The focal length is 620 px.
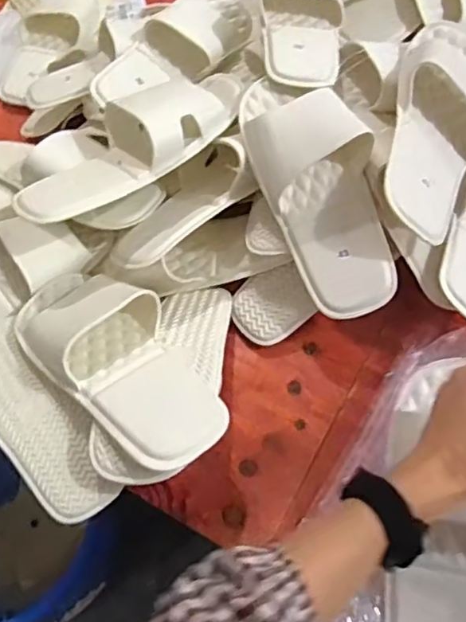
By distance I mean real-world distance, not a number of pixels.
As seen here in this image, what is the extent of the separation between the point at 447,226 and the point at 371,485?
30.0 cm

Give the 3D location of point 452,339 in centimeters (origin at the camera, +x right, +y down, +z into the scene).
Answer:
(20.8, 2.6, 57.5)

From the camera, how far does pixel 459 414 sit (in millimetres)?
393

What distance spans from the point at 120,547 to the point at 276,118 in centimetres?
66.0

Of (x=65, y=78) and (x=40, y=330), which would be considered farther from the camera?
(x=65, y=78)

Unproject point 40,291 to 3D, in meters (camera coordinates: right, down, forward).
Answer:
(-0.203, -0.024, 0.670)

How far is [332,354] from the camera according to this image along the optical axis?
64.0 cm

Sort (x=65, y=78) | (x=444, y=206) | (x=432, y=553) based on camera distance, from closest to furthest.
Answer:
(x=432, y=553), (x=444, y=206), (x=65, y=78)

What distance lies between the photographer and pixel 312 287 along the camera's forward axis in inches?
23.52

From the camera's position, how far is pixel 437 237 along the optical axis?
1.850 feet

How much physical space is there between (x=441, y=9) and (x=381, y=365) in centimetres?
46.8

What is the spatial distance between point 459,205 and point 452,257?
0.218 feet

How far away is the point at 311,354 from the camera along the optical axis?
645 mm

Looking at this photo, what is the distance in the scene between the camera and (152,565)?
939 millimetres

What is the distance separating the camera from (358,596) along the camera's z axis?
520mm

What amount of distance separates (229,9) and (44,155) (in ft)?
0.999

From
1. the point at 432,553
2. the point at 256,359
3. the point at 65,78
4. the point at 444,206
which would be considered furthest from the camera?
the point at 65,78

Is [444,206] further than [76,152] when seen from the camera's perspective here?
No

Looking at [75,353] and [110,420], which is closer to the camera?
[110,420]

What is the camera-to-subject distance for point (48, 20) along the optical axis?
91.1cm

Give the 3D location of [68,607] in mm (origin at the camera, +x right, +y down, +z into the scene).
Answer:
(-228, 413, 925)

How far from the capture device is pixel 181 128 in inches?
24.31
